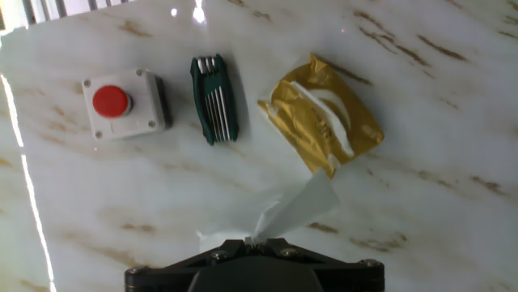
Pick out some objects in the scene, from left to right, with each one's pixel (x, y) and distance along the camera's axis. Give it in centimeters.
1. red emergency stop button: [111, 101], 36.6 cm
2. green hex key set: [213, 92], 44.4 cm
3. gold tissue pack: [312, 107], 40.1 cm

